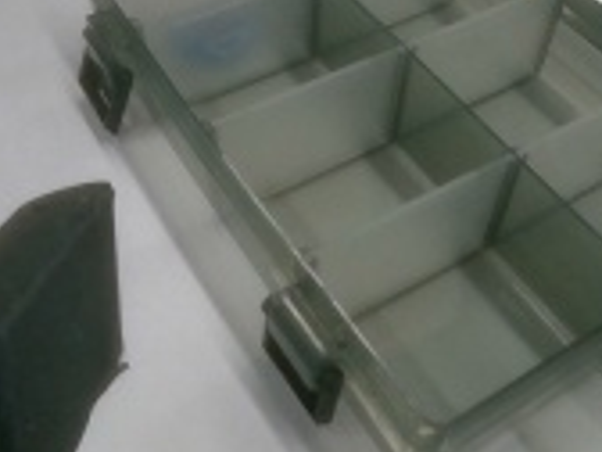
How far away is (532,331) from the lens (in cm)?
21.6

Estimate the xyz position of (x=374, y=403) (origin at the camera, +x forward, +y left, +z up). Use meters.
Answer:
(0.179, -0.017, -0.040)

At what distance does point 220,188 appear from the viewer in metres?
0.202

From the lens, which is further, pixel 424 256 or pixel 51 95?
pixel 51 95

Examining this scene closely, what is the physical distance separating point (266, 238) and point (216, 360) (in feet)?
0.137

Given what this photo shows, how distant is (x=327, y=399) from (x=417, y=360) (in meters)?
0.035

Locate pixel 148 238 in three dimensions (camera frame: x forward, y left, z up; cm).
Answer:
(23.4, 4.6, -0.3)

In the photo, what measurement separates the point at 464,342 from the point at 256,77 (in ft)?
0.382

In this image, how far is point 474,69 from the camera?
25.1 centimetres

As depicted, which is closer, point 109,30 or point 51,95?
point 109,30

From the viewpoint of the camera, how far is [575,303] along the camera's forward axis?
0.211 m

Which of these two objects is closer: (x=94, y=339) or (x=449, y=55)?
(x=94, y=339)

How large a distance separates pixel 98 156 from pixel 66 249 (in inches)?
7.05

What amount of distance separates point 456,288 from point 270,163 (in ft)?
0.211

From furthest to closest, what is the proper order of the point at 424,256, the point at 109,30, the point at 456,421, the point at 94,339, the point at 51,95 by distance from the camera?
1. the point at 51,95
2. the point at 109,30
3. the point at 424,256
4. the point at 456,421
5. the point at 94,339

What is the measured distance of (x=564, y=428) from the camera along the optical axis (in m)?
0.204

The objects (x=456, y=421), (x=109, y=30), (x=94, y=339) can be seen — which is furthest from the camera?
(x=109, y=30)

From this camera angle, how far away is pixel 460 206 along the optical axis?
0.204 m

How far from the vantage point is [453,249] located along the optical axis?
21.9cm

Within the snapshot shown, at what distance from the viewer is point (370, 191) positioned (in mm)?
244

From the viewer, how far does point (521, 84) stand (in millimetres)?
270

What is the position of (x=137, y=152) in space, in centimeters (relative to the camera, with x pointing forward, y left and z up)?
(25.4, 5.3, 2.4)

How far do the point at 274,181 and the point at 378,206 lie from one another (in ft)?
0.109
